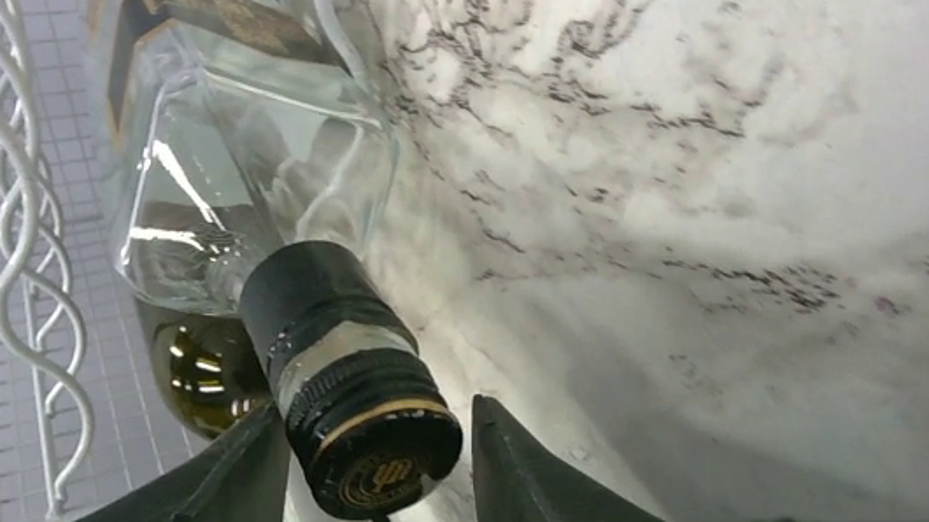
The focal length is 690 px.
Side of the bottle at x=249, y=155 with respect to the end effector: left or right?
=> Confirmed: left.
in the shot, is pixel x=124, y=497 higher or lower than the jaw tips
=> Pixel x=124, y=497 is lower in the shot.
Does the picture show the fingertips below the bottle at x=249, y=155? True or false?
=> True.
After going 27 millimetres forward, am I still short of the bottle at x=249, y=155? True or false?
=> True
